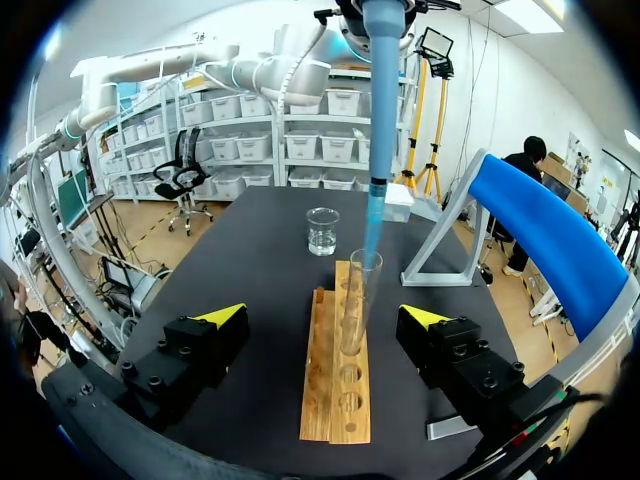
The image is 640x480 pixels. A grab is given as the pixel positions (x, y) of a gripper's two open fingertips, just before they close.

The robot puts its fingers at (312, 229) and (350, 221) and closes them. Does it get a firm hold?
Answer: No

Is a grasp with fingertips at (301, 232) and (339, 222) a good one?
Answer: Yes

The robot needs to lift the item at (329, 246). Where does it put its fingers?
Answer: [[301, 227], [343, 229]]

